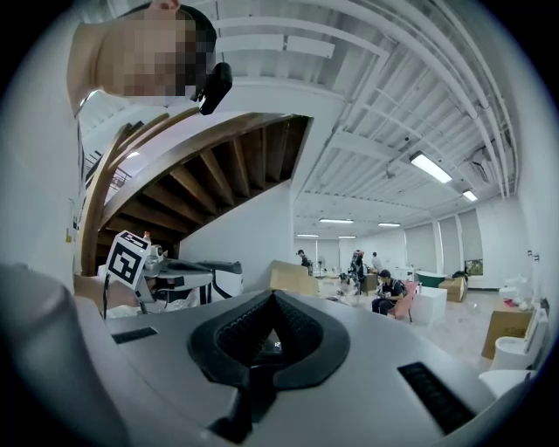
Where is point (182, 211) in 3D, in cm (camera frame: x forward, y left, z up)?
(128.8, 105.8, 14.7)

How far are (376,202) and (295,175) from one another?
8.363 feet

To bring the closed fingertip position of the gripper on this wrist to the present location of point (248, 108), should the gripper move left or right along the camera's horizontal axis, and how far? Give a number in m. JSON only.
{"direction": "left", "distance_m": 0.233}

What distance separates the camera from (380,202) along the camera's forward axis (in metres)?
2.96

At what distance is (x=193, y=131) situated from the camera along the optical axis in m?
0.81

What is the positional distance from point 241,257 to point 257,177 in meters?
1.16

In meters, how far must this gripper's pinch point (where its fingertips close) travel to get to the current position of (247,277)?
1.93

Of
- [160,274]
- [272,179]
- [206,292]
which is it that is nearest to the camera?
[160,274]

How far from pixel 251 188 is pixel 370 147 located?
5.654ft

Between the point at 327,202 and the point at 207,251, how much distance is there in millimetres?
2850

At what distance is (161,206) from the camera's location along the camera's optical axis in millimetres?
1059

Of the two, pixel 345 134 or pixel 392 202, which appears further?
pixel 392 202

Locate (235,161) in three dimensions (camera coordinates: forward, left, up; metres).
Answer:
(1.182, 0.414, 0.611)

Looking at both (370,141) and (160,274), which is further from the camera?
(370,141)

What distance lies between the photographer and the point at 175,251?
174.3 centimetres

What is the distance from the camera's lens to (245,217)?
1.97 metres

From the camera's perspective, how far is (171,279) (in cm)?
18.1

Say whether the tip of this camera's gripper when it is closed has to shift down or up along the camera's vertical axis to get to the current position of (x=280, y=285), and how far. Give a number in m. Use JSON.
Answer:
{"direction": "down", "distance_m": 0.584}

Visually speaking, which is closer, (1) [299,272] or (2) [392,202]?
(1) [299,272]

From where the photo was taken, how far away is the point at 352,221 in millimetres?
3876

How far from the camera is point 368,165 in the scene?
175.9 cm

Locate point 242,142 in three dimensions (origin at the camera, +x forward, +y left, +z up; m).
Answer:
(1.103, 0.334, 0.770)

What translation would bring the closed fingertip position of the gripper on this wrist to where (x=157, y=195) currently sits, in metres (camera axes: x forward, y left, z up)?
(0.780, 1.019, 0.300)

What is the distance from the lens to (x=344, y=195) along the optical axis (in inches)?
110.23

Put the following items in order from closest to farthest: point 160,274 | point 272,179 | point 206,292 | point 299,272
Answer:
point 160,274, point 206,292, point 299,272, point 272,179

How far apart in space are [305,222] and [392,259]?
12.194ft

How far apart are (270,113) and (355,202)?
294.6cm
